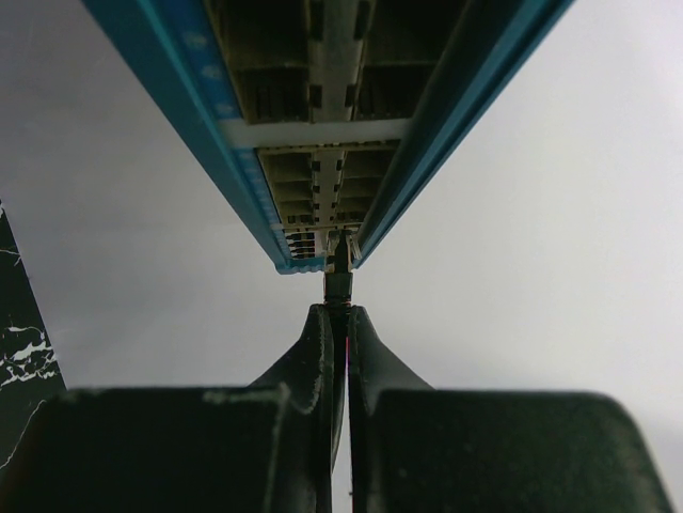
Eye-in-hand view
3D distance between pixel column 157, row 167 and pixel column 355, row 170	31.3 cm
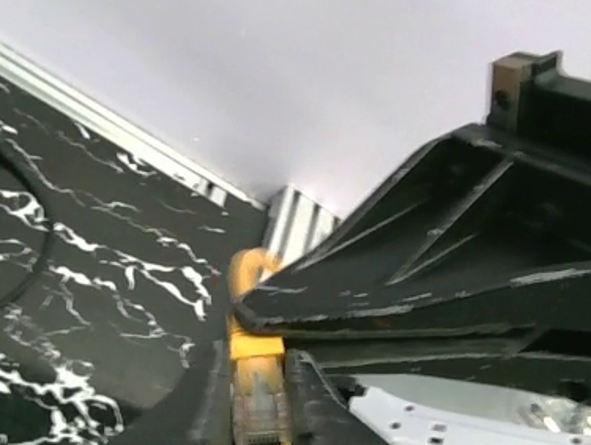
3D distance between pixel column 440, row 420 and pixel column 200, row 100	40.0 cm
